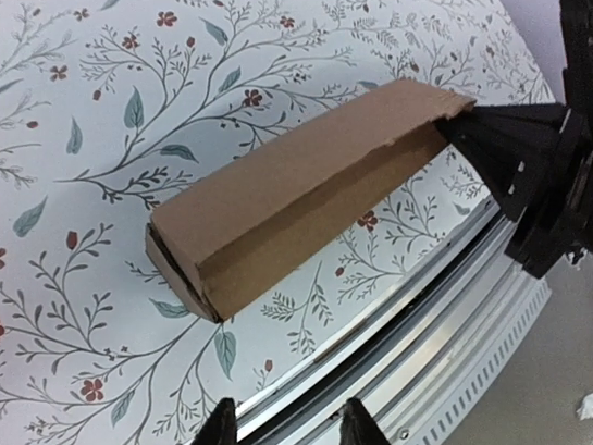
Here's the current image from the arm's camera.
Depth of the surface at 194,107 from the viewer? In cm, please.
25 cm
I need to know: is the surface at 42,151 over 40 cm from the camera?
no
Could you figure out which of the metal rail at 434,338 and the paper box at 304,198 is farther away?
the metal rail
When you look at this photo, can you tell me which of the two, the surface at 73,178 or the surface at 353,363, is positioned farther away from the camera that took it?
the surface at 353,363
